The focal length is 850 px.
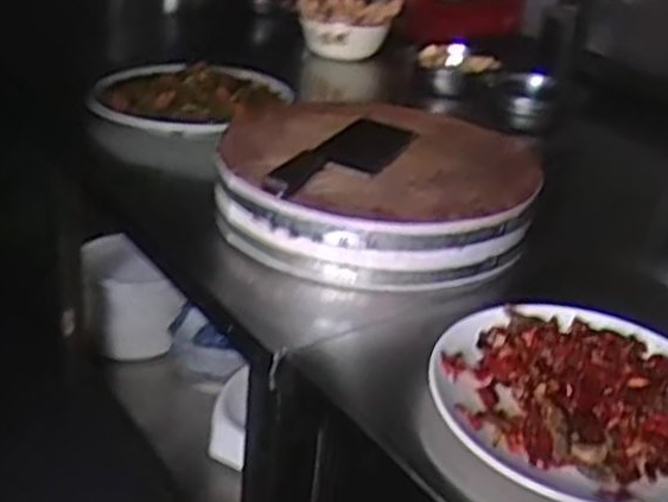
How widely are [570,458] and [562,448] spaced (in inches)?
0.45

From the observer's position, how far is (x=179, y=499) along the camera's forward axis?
154.5 centimetres

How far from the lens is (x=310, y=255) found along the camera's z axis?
101.3 centimetres

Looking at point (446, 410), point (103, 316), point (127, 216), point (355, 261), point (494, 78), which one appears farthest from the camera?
point (103, 316)

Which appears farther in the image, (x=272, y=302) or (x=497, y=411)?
(x=272, y=302)

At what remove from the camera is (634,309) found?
1246 mm

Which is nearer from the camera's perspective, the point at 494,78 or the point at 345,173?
the point at 345,173

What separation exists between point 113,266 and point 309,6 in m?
0.702

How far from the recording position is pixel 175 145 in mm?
1361

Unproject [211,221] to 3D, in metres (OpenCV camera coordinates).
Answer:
(-0.163, -0.039, 1.129)

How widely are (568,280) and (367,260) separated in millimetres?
418

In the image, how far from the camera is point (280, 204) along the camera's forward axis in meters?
1.005

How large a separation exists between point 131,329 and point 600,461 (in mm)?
1335

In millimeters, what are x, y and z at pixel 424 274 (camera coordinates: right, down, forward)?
(108, 29, 1024)

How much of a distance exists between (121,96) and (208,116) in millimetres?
155

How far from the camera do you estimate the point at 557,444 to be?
2.517 feet

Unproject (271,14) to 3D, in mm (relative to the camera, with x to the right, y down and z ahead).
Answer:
(-152, -565, 2067)

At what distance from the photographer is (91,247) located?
69.64 inches

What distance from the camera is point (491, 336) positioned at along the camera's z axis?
0.902 meters

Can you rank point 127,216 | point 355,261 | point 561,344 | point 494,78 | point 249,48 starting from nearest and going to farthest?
1. point 561,344
2. point 355,261
3. point 127,216
4. point 494,78
5. point 249,48

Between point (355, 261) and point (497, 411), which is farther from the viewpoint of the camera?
point (355, 261)

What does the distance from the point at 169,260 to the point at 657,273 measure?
0.684 metres

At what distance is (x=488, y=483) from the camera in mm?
717
